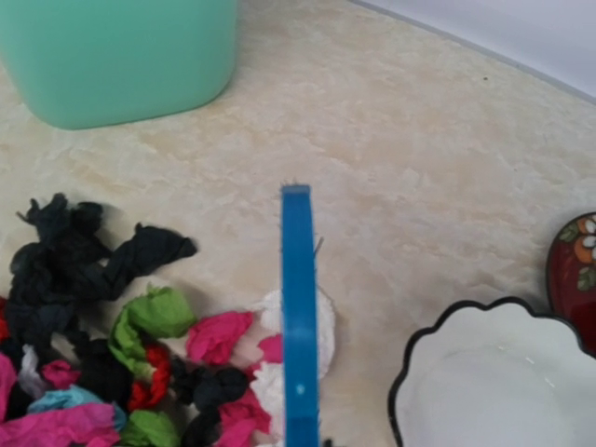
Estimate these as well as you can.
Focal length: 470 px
Find the depth of the spot at (x=206, y=110).
38.5 centimeters

What's the camera depth reading for the spot at (x=509, y=61)?
47.6 centimeters

What is the distance between the camera and the spot at (x=453, y=203)?
35.2 centimeters

What's the z-distance of the spot at (x=462, y=417) from the camera?
25.9 centimeters

What distance is there between the spot at (x=494, y=345) and the spot at (x=206, y=110)?
28.2 centimeters

